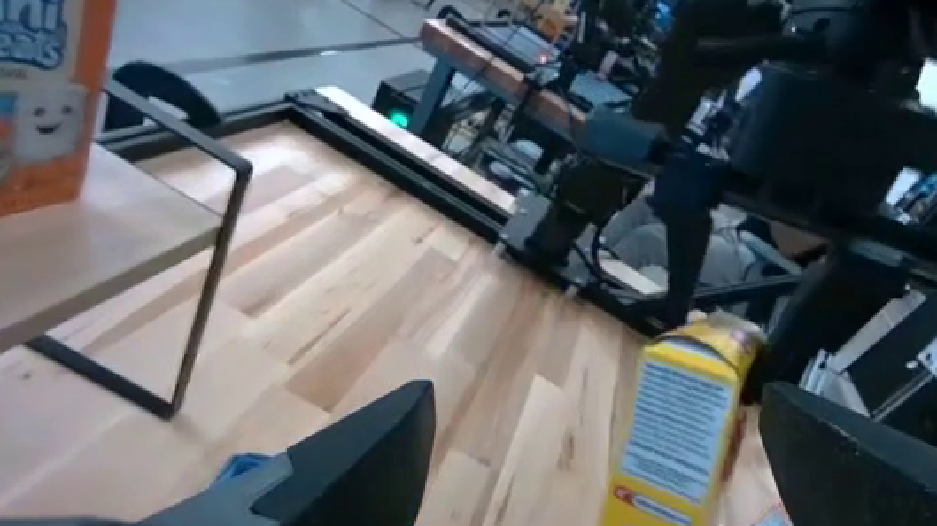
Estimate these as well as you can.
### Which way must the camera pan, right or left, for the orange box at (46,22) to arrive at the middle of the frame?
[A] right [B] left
B

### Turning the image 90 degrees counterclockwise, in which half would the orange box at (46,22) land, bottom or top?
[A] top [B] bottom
B

